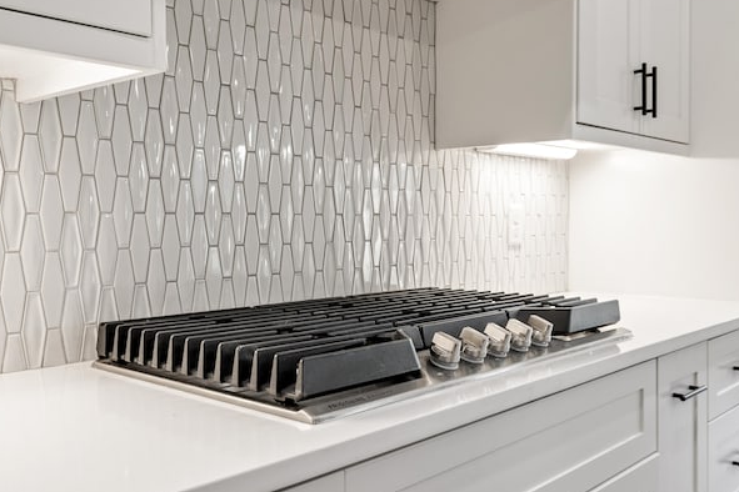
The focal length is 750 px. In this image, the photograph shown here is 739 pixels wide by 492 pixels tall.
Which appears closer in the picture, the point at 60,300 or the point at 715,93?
the point at 60,300

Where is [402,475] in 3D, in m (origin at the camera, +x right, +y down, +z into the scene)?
(0.04, 0.30, 0.97)

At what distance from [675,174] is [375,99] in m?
1.12

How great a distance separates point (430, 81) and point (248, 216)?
80 centimetres

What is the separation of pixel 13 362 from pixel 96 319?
6.7 inches

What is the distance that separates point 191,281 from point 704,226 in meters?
1.70

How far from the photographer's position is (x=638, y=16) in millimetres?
2208

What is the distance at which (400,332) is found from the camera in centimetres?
120

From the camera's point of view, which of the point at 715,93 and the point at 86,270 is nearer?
the point at 86,270

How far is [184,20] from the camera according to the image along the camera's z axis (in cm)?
154

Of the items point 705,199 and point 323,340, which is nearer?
point 323,340

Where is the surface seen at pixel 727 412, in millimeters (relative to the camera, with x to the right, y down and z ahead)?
(945, 441, 1978)

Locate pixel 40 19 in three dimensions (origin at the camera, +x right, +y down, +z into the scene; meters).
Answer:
(-0.42, -0.29, 0.96)

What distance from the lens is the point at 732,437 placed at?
79.5 inches

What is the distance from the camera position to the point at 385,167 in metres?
2.03

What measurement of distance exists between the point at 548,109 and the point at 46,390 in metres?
1.37

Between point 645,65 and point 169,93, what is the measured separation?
142 cm

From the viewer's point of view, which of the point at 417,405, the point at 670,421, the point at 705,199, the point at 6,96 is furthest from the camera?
the point at 705,199

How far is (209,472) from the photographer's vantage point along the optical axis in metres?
0.76

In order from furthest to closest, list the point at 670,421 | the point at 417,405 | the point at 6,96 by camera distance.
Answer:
1. the point at 670,421
2. the point at 6,96
3. the point at 417,405

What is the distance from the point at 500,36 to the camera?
2.04 m

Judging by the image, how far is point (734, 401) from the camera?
2.03 metres

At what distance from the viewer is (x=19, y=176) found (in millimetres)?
1286
